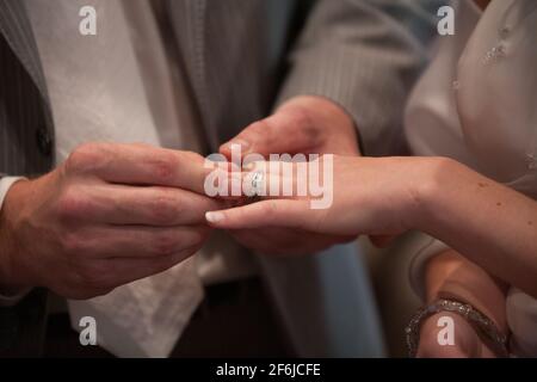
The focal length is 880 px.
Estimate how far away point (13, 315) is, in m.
0.644
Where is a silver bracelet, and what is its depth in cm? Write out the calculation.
Pixel: (464, 313)
Opposite edges: (411, 319), (506, 336)
Span in pixels = sqrt((506 - 411)^2 + (336 - 319)^2) = 97 px
Physical span: about 6.5 cm
Distance from the camera = focal length * physical span / span in pixels = 880 * 6.5 / 97 = 59.0 cm
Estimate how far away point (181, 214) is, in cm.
58.9
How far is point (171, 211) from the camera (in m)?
0.586
